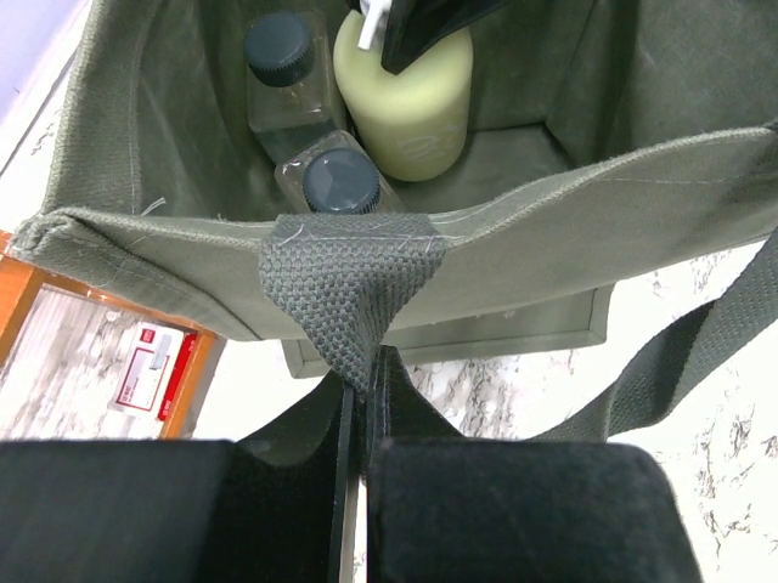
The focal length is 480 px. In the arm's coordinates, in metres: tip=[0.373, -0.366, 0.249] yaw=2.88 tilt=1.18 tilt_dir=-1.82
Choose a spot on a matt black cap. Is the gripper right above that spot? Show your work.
Matt black cap: at (280, 51)
Going straight down, the gripper lands at: (370, 357)
Error right in the picture ~ -0.050 m
Error up in the picture ~ 0.162 m
Picture right, in the arm's axes = (cos(yaw), sin(yaw)) = (cos(2.88), sin(2.88)) = (-0.966, 0.259)
Picture up, in the arm's axes = (-sin(yaw), cos(yaw)) = (-0.259, -0.966)
Move = error right * picture right + error up * picture up = -0.050 * (-0.966, 0.259) + 0.162 * (-0.259, -0.966) = (0.006, -0.169) m
Target = tip + move = (0.373, -0.366) + (0.006, -0.169) = (0.379, -0.535) m
Distance to move = sqrt(0.006**2 + (-0.169)**2) = 0.169 m
Lined up (within 0.02 m)? 0.169 >= 0.02, so no
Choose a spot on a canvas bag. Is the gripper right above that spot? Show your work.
Canvas bag: at (581, 88)
Going straight down, the gripper lands at: (370, 357)
Error right in the picture ~ 0.134 m
Error up in the picture ~ 0.206 m
Picture right, in the arm's axes = (cos(yaw), sin(yaw)) = (cos(2.88), sin(2.88)) = (-0.966, 0.259)
Picture up, in the arm's axes = (-sin(yaw), cos(yaw)) = (-0.259, -0.966)
Move = error right * picture right + error up * picture up = 0.134 * (-0.966, 0.259) + 0.206 * (-0.259, -0.966) = (-0.183, -0.164) m
Target = tip + move = (0.373, -0.366) + (-0.183, -0.164) = (0.190, -0.530) m
Distance to move = sqrt((-0.183)**2 + (-0.164)**2) = 0.246 m
Lined up (within 0.02 m)? 0.246 >= 0.02, so no
